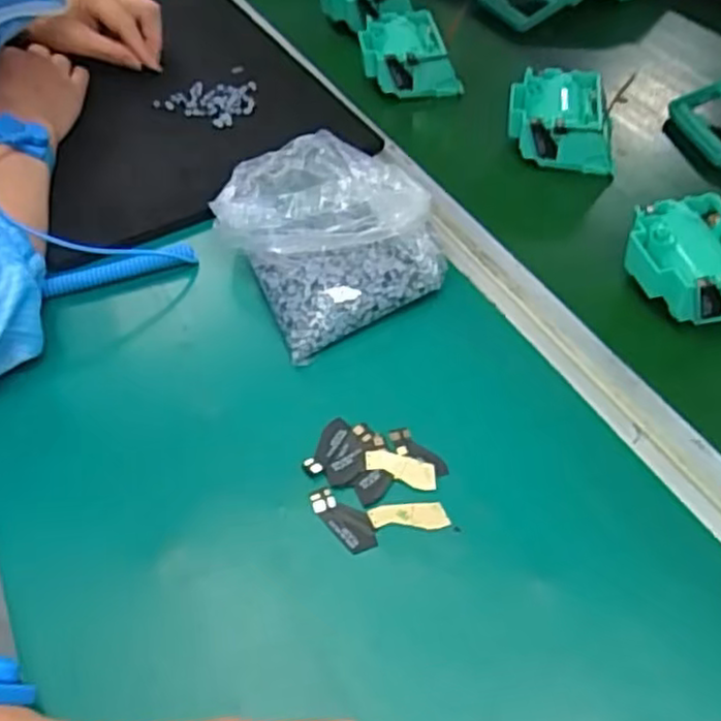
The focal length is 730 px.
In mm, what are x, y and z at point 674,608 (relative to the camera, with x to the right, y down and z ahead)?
(137, 109, 322)

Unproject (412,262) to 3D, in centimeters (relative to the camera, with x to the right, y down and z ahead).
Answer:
(3.2, -6.0, 45.0)

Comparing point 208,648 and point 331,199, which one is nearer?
point 208,648

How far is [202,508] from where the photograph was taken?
1.190 ft

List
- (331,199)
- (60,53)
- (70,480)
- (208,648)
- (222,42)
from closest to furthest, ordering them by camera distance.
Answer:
(208,648) < (70,480) < (331,199) < (60,53) < (222,42)

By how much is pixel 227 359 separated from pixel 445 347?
0.128 meters

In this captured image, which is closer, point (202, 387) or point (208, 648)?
point (208, 648)

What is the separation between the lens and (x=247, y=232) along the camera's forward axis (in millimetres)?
450

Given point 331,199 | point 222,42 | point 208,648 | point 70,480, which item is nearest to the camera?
point 208,648

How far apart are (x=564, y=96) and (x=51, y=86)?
15.62 inches

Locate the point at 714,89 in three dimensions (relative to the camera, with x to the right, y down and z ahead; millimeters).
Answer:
(283, -217, 593)

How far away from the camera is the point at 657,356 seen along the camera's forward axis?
17.77 inches

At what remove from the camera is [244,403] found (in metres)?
0.404

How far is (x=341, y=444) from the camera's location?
38.0cm

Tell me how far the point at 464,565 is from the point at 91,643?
0.555ft

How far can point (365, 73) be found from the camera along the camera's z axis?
0.625 metres

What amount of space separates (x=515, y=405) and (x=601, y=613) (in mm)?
120

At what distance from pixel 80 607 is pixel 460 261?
29.6 centimetres

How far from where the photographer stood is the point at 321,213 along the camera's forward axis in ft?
1.401

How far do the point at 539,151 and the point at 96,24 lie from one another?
0.376m

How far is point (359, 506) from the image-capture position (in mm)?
358

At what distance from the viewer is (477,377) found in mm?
415
